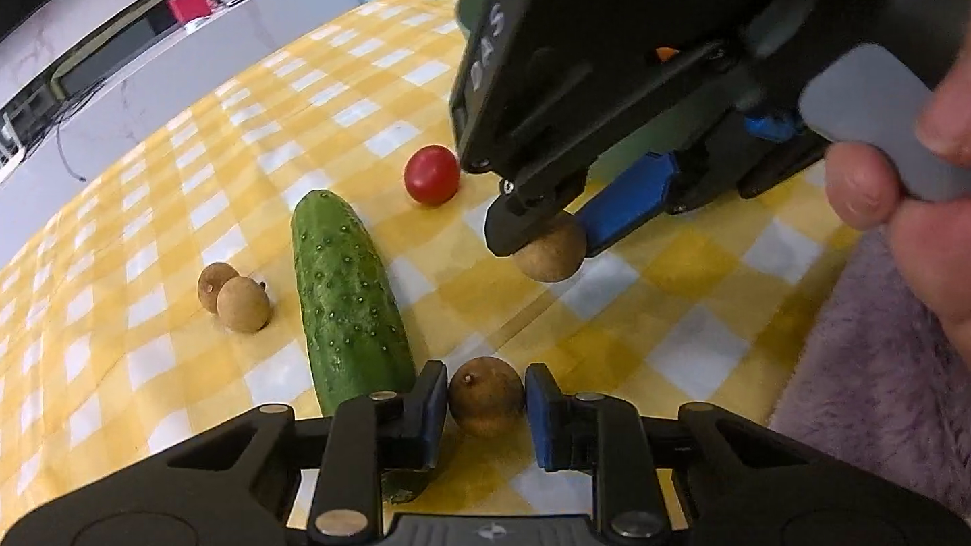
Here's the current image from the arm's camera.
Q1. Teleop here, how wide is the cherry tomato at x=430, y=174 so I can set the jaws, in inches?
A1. 1.1in

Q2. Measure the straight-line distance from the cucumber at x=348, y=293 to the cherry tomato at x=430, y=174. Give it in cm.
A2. 8.5cm

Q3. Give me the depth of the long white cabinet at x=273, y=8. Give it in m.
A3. 1.377m

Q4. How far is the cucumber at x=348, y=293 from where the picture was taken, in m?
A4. 0.170m

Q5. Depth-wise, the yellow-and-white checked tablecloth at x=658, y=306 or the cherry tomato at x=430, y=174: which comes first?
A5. The yellow-and-white checked tablecloth

